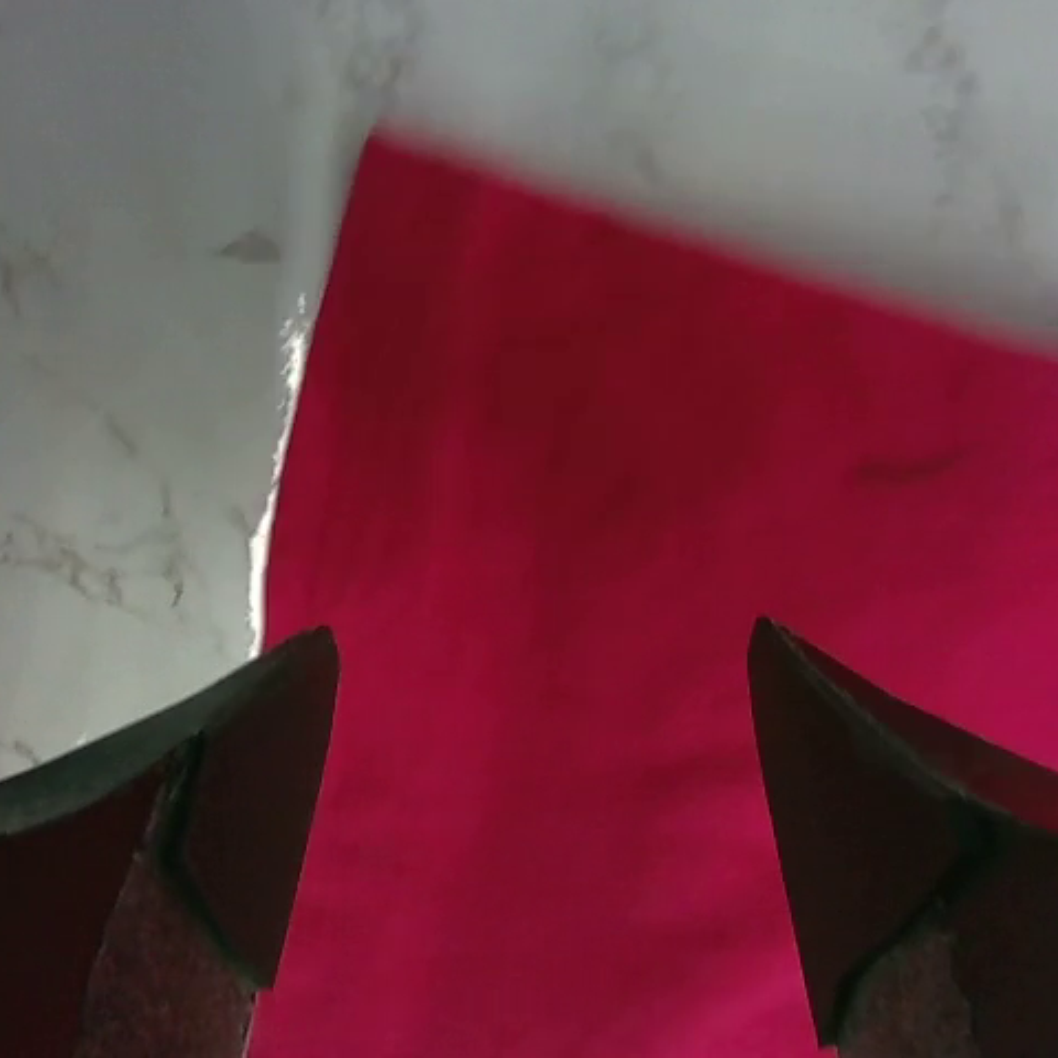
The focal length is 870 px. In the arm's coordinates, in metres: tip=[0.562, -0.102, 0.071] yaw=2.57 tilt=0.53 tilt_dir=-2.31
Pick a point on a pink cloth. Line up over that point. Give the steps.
Pink cloth: pixel (591, 441)
Going straight down, the gripper lands at: (522, 550)
Error right in the picture ≈ 0.015 m
Error up in the picture ≈ 0.024 m
Picture right, in the arm's axes = (cos(yaw), sin(yaw)) = (cos(2.57), sin(2.57)) = (-0.841, 0.541)
Picture up, in the arm's axes = (-sin(yaw), cos(yaw)) = (-0.541, -0.841)
Move = error right × picture right + error up × picture up = 0.015 × (-0.841, 0.541) + 0.024 × (-0.541, -0.841) = (-0.026, -0.012) m
Target = tip + move = (0.562, -0.102) + (-0.026, -0.012) = (0.536, -0.114) m
Distance to move = √((-0.026)² + (-0.012)²) = 0.029 m
Lined up already (within 0.02 m)? 0.029 ≥ 0.02, so no
